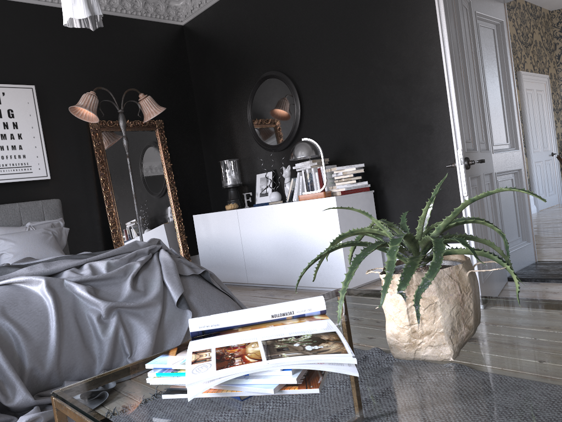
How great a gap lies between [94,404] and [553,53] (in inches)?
447

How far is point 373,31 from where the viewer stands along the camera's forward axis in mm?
4568

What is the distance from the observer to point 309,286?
4.75m

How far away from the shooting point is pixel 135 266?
3306 millimetres

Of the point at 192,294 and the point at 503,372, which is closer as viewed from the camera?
the point at 503,372

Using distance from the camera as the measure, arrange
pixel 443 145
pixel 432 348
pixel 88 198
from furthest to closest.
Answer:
pixel 88 198 → pixel 443 145 → pixel 432 348

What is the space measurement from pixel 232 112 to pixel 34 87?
2.29 m

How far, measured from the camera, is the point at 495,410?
2.56 feet

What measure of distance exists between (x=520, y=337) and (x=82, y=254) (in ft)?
10.9

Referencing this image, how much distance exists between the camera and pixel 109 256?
3491mm

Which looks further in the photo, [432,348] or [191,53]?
[191,53]

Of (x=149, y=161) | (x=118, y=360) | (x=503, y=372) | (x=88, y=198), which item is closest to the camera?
(x=503, y=372)

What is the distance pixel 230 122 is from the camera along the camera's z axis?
6.35m

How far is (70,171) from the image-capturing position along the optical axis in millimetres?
5676

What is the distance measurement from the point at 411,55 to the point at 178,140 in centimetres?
350

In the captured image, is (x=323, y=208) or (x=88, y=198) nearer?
(x=323, y=208)

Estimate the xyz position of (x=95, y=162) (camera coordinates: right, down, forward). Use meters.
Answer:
(-2.24, -0.70, 5.88)

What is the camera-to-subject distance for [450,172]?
4206mm

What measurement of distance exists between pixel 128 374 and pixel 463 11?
11.1 feet

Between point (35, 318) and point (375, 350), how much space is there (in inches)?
91.8

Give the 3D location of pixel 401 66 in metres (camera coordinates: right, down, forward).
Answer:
(1.09, -1.39, 4.40)

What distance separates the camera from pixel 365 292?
1.77 meters

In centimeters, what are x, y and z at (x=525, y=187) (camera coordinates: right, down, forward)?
(221, -30, 441)
